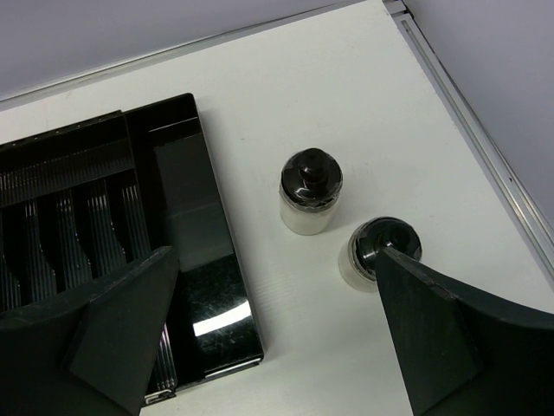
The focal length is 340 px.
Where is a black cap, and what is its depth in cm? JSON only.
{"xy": [310, 175], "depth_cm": 29.3}
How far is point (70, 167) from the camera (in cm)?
44.2
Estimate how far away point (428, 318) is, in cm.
9.4
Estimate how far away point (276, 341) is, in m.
0.38
